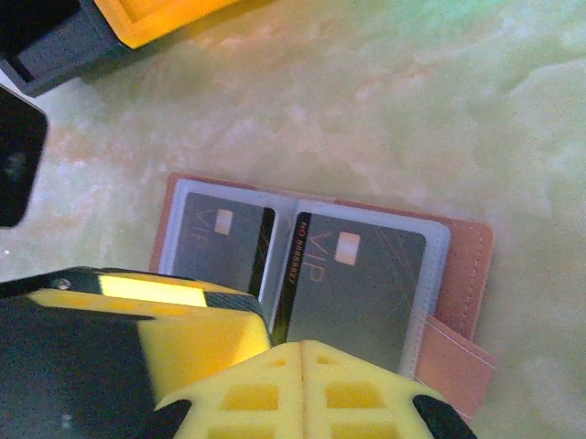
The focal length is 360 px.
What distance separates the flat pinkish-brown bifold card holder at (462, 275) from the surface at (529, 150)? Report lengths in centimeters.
Just about 4.7 centimeters.
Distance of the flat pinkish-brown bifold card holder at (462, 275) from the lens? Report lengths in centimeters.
It's 12.1 centimeters away.
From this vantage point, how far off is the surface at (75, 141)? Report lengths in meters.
The camera is 0.270 meters from the surface at (75, 141).
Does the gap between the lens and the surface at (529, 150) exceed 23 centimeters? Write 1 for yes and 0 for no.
0
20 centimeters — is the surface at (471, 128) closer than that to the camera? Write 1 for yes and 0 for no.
1
